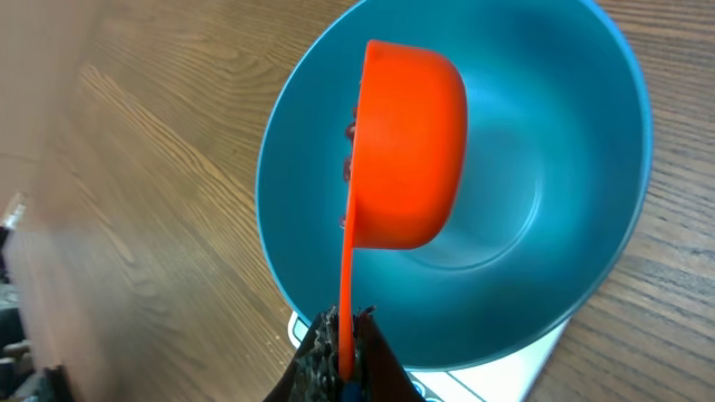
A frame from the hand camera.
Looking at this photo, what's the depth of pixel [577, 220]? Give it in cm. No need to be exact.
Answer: 16 cm
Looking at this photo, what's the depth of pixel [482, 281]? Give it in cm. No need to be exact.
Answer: 18 cm
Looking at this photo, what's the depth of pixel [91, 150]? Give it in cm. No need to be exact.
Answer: 59 cm
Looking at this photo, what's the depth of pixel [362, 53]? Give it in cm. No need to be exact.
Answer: 19 cm
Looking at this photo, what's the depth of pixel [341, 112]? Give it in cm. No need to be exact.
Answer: 22 cm
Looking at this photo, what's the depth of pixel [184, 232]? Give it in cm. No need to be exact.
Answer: 40 cm
